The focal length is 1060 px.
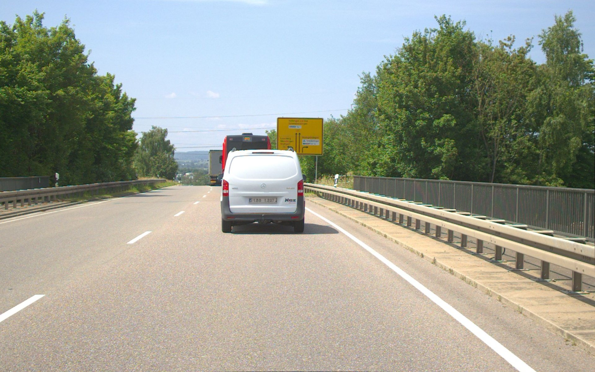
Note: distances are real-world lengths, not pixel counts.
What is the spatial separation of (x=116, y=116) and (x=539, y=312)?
64765 millimetres

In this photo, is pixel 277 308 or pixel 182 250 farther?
pixel 182 250

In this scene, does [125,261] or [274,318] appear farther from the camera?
[125,261]

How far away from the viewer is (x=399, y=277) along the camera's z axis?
14.3 meters

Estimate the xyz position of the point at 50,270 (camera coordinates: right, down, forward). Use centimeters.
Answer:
(-355, 127, 1538)

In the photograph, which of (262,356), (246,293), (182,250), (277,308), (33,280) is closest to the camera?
(262,356)

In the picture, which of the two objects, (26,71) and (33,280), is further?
(26,71)

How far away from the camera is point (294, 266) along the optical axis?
15826mm

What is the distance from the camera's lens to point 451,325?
10099 mm

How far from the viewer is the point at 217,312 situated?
35.7ft

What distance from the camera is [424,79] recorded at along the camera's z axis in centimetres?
5179

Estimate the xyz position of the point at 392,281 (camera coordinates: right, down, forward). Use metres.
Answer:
(1.26, 1.28, 13.80)

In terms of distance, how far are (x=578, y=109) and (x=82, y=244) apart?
37664 mm

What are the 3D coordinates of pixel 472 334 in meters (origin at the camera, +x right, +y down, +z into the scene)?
(1.59, 1.35, 9.51)

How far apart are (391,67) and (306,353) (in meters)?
47.4

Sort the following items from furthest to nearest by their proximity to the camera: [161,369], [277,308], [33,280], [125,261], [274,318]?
[125,261], [33,280], [277,308], [274,318], [161,369]

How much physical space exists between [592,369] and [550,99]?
1862 inches

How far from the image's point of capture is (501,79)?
53.6 metres

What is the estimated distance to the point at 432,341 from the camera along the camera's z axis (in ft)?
29.7

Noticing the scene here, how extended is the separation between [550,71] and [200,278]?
42.3m

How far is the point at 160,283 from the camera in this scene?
13752 mm

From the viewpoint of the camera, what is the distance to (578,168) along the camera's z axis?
5579 centimetres

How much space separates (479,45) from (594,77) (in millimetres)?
6676
